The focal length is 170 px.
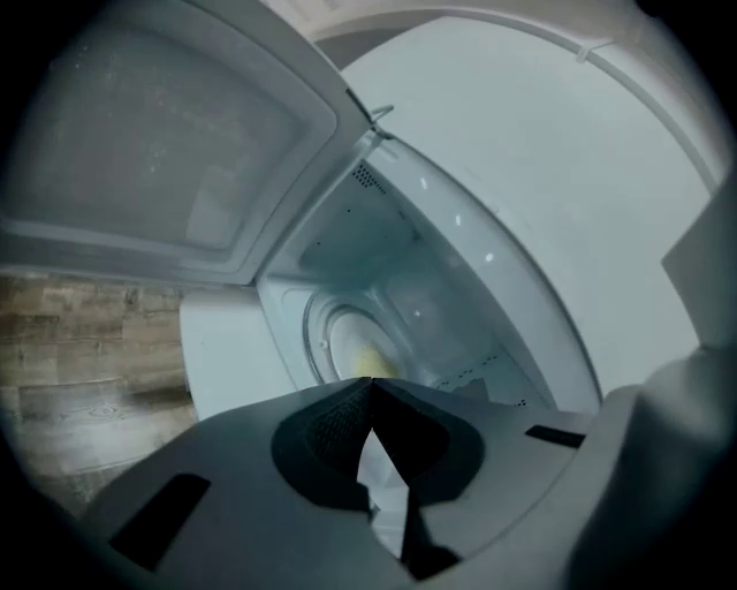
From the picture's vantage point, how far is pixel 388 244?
316 mm

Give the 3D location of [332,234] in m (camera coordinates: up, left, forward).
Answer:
(0.072, 0.048, 0.201)

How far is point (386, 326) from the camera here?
36.3cm

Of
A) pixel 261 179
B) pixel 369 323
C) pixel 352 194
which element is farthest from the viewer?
pixel 369 323

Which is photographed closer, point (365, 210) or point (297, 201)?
point (297, 201)

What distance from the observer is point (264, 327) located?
8.09 inches

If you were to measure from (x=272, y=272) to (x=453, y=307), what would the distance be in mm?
330

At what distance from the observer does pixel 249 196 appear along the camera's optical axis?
11.3 centimetres

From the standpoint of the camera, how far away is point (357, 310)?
12.22 inches

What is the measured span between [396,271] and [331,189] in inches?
10.74

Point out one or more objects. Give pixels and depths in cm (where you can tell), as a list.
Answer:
- microwave (461, 266)
- plate (337, 342): 22.8 cm
- open door (160, 151)

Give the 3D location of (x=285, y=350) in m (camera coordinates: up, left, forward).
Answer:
(-0.067, 0.101, 0.186)

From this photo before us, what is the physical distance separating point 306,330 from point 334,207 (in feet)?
0.475

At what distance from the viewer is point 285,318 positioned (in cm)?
19.4

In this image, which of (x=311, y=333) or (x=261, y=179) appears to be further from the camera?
(x=311, y=333)

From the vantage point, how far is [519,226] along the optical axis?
0.328 meters

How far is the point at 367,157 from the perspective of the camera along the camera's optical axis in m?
0.124

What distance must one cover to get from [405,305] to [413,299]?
25mm
